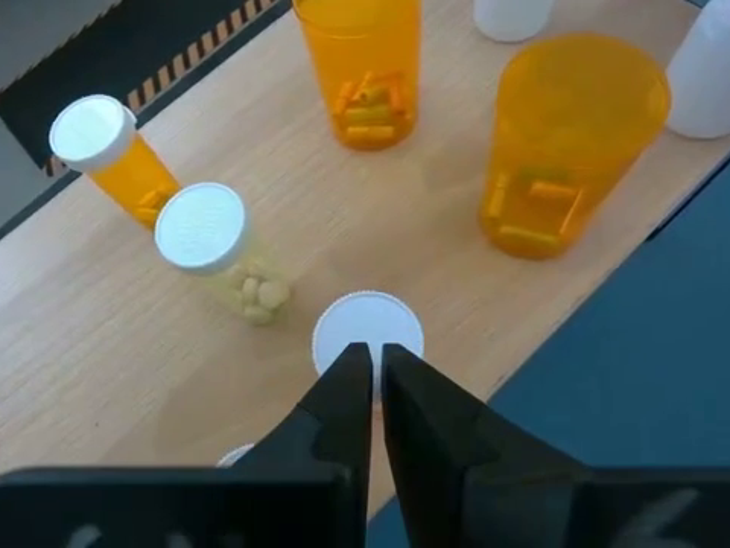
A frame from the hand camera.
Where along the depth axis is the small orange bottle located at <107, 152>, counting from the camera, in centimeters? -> Roughly 14.8 centimeters.
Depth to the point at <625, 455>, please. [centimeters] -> Maybe 28.4 centimeters.
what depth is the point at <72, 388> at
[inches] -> The point at <72, 388> sits about 7.2 inches away.
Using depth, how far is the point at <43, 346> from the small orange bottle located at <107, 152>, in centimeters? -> About 9.4 centimeters.
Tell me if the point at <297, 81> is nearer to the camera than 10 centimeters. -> No
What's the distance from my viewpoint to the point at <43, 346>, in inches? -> About 7.5 inches.
